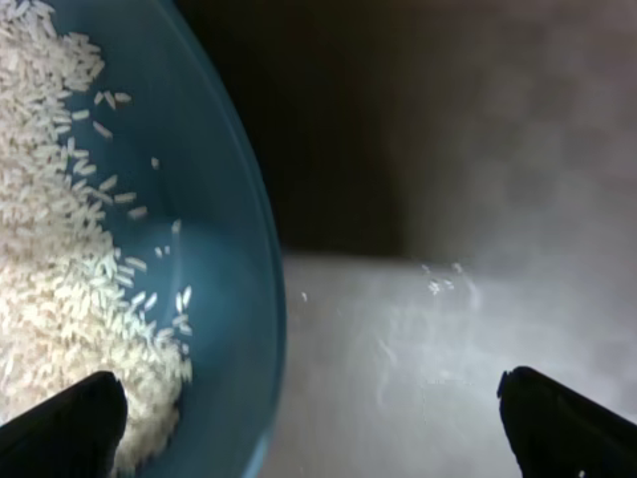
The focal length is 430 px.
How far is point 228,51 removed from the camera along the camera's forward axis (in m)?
0.13

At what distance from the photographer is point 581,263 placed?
5.22 inches

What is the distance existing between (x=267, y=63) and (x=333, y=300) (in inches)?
3.02

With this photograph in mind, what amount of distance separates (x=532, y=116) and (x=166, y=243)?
0.12 m

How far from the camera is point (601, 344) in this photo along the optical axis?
0.14 m

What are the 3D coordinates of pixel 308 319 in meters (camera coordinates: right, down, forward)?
(-0.003, 0.027, 0.145)

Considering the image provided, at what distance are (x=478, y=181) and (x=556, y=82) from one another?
34 millimetres

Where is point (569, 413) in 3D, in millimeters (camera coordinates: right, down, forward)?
(40, 28, 70)

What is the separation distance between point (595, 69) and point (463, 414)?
114 millimetres

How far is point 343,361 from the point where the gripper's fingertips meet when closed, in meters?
0.05

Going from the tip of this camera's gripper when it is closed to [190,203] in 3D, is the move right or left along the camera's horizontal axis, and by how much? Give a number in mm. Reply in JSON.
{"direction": "left", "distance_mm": 37}

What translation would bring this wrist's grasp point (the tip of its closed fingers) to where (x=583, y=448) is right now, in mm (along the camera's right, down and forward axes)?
(43, -2, -30)

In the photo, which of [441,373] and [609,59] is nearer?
[609,59]

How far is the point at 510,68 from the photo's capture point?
0.12 metres

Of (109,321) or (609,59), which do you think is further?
(109,321)

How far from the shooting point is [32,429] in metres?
0.07

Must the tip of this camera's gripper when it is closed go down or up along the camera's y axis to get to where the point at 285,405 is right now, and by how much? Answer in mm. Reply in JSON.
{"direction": "down", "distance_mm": 26}

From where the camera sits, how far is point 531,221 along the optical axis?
131 mm

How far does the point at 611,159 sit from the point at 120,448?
0.18 metres

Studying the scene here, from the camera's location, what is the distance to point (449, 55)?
12.2cm

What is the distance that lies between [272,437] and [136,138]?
0.378ft

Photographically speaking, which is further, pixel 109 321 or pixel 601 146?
pixel 109 321

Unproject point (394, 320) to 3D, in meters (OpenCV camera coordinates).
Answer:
(0.025, 0.027, 0.142)

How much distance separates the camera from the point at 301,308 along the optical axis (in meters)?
0.14

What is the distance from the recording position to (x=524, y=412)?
8.1 cm
